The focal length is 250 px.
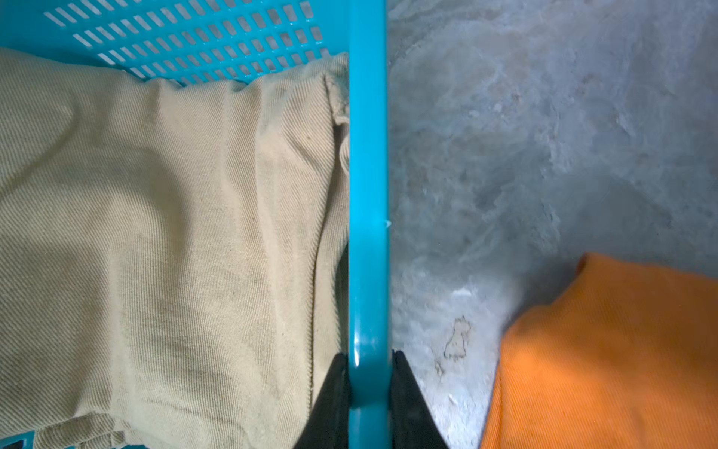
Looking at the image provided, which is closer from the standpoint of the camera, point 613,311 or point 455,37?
point 613,311

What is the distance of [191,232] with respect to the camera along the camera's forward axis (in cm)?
17.3

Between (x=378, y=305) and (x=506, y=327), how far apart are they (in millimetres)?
126

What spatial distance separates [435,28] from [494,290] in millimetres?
179

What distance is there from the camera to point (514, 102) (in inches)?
6.77

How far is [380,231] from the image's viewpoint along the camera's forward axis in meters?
0.082

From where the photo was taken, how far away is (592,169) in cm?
15.9

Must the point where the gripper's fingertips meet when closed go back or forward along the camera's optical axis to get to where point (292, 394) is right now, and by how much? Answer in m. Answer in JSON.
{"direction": "forward", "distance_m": 0.049}

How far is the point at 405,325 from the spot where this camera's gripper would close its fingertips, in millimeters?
86

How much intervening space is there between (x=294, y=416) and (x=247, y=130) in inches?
6.64

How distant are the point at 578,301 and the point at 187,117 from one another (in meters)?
0.270

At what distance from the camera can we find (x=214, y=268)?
6.57 inches

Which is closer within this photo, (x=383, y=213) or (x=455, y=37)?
(x=383, y=213)

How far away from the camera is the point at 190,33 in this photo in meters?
0.160

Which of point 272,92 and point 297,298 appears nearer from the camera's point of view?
point 297,298

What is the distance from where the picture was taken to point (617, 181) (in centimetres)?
15.6

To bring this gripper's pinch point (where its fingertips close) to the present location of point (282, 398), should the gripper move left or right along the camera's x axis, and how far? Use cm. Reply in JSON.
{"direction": "left", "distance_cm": 4.6}

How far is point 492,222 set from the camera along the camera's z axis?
0.554 feet

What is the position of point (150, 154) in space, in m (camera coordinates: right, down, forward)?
(-0.153, -0.046, 0.183)

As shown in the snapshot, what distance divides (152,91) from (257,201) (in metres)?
0.125

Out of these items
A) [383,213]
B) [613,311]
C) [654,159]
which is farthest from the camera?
[654,159]

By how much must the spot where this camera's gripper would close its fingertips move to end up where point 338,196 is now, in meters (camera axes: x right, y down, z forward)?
(-0.012, -0.064, 0.039)

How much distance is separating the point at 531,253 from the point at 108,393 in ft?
0.950

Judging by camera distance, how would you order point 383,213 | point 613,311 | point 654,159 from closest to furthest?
1. point 383,213
2. point 613,311
3. point 654,159

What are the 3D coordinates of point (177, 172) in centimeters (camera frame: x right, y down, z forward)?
(-13.2, -3.4, 18.1)

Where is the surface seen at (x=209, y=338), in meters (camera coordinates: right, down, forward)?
(-0.098, 0.069, 0.162)

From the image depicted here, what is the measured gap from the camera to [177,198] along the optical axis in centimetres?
17.6
